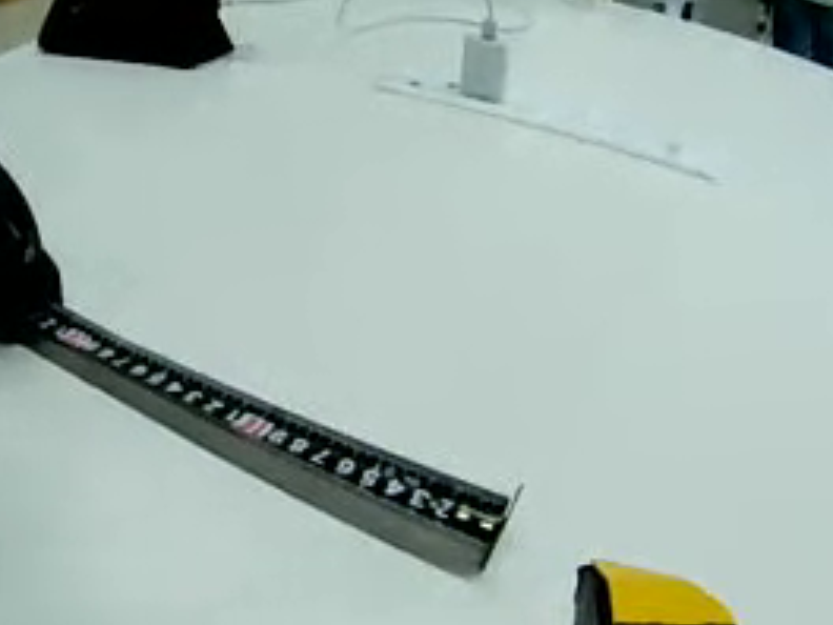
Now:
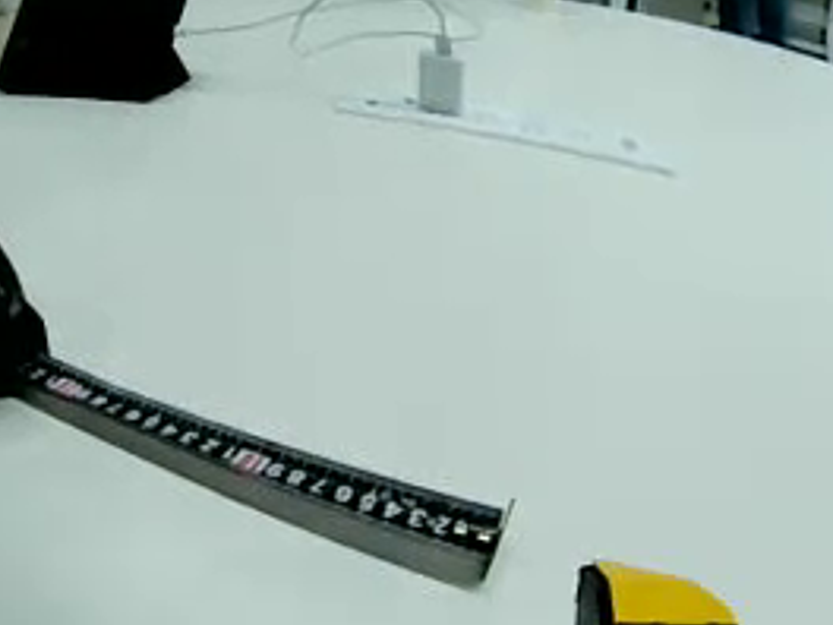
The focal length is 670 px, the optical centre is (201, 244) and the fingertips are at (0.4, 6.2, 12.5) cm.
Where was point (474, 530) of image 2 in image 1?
[477, 516]
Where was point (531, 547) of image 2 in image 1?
[535, 537]
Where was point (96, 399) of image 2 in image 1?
[104, 352]
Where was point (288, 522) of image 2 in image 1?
[289, 493]
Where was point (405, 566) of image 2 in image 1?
[404, 549]
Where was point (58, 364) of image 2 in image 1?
[69, 314]
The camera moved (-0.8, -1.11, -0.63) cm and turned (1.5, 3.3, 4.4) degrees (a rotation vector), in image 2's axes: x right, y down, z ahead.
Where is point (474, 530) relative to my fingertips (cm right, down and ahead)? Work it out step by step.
Match in image 1: (477, 516)
Lens distortion: too large to triangulate
Depth by eye ≈ 20.6 cm
Right of the camera ≈ 9.6 cm
Down from the camera ≈ 10.1 cm
From the fingertips = (right, down, depth) − fingertips = (9.6, 10.1, 20.6) − (0.4, 6.2, 12.5) = (9.2, 3.9, 8.1) cm
If I closed now, would that point be between the fingertips? no
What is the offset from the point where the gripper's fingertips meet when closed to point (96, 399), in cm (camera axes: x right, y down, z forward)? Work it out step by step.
Match in image 1: (104, 352)
Lens distortion: too large to triangulate
Depth by eye ≈ 29.3 cm
Right of the camera ≈ -4.7 cm
Down from the camera ≈ 7.0 cm
From the fingertips = (right, down, depth) − fingertips = (-4.7, 7.0, 29.3) − (0.4, 6.2, 12.5) = (-5.1, 0.8, 16.8) cm
If I closed now, would that point be between the fingertips? no
